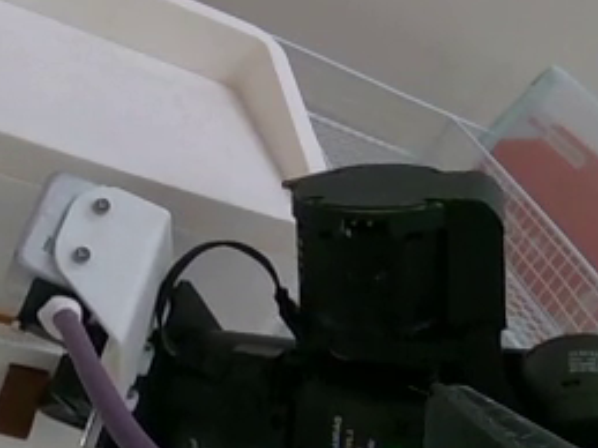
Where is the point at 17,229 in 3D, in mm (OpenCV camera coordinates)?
(-129, 2, 404)

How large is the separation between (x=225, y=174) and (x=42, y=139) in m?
0.119

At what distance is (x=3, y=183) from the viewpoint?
1.275ft

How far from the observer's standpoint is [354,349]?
0.314 metres

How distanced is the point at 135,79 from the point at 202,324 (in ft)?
0.694

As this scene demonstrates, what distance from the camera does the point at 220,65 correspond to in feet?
1.936

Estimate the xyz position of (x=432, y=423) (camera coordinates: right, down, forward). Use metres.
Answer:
(0.021, 0.032, 0.147)

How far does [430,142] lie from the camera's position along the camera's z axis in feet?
2.807

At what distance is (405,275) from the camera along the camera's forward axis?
302mm

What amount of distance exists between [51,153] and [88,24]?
18.3cm

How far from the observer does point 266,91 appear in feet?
1.880

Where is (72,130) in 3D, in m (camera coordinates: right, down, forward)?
(-0.110, -0.045, 0.433)

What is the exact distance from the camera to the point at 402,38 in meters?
0.824

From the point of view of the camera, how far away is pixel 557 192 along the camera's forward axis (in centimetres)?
78.9

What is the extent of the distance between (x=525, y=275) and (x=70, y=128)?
467 mm

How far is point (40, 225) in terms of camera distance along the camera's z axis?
29.4cm
